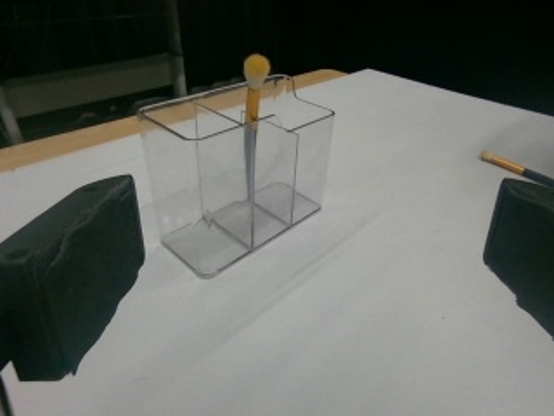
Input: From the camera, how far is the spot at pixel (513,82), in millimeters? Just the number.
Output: 923
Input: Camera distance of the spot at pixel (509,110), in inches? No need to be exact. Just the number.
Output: 22
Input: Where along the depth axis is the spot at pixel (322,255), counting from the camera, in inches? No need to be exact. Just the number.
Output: 11
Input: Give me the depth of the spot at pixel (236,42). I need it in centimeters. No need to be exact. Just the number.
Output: 252
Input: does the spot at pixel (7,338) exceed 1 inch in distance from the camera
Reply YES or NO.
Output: YES.
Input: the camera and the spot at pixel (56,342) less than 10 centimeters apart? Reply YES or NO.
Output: YES.
